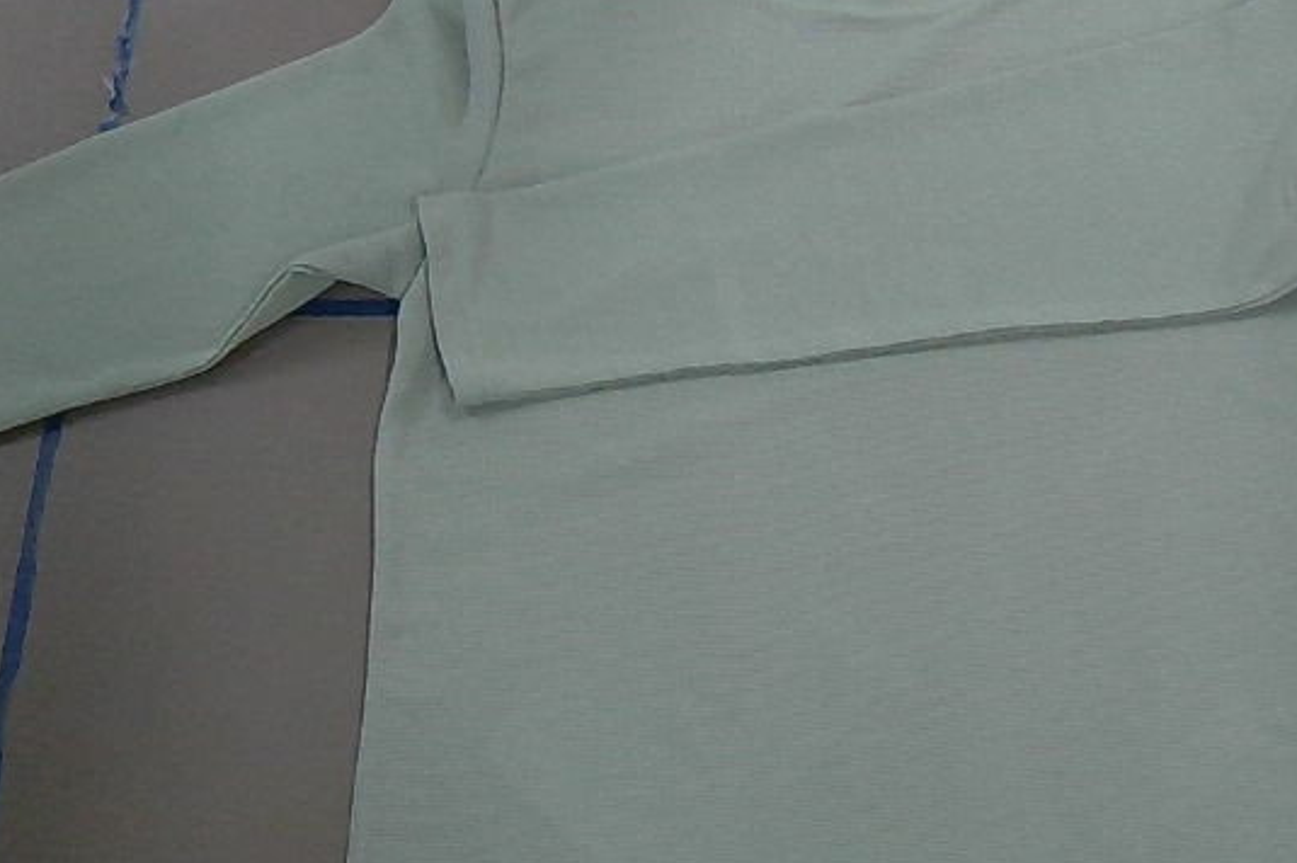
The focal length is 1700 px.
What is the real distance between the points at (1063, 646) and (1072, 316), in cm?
17.9
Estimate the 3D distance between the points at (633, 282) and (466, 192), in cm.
10.3
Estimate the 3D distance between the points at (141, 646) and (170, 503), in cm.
7.6
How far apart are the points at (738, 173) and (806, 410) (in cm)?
14.5
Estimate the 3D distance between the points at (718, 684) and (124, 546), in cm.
30.9
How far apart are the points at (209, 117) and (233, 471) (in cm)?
21.2
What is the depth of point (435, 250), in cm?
89.3
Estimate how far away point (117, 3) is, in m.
0.967
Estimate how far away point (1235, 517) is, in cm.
85.9
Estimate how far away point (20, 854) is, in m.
0.793
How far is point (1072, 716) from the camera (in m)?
0.820
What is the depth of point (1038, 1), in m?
0.969
